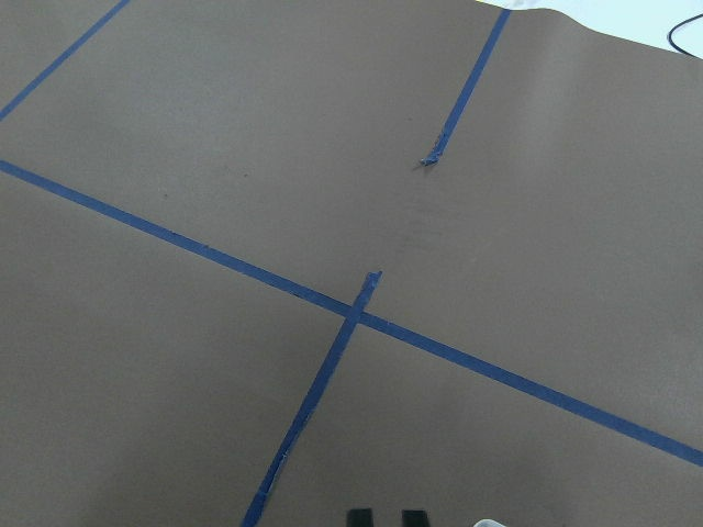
**Question:** Estimate the camera's range to point (616,54).
**Answer:** 20.5 in

**Question:** How far is point (456,406) from where the picture was taken?
**Answer:** 13.8 in

**Question:** depth check: point (422,199) vs point (307,369), which is farther
**Answer:** point (422,199)

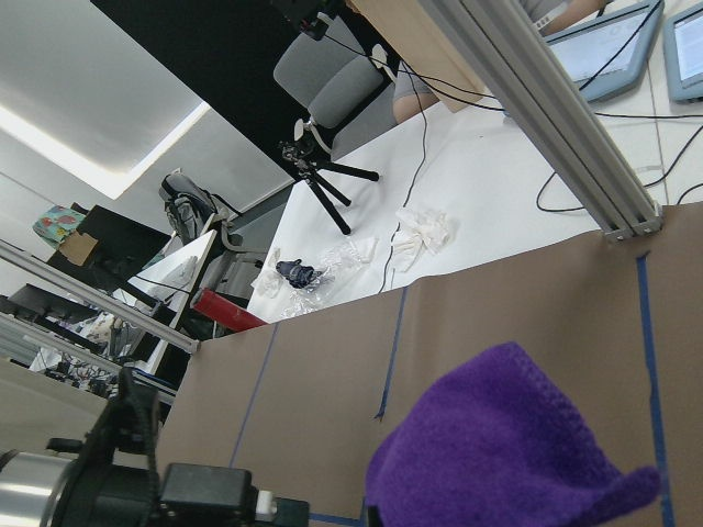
**Question:** Estimate the camera's range to point (588,55).
**Answer:** 40.5 in

**Question:** How far is point (381,261) from where the picture was taken?
**Answer:** 47.8 in

**Question:** depth check: point (344,441) vs point (456,174), which is farther
**Answer:** point (456,174)

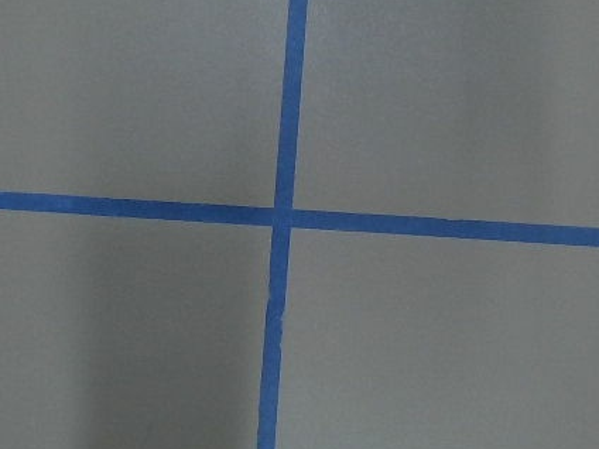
**Question:** Estimate the camera's range to point (574,355).
**Answer:** 13.3 in

**Question:** How far is point (238,36) from where the picture was taken?
**Answer:** 14.1 in

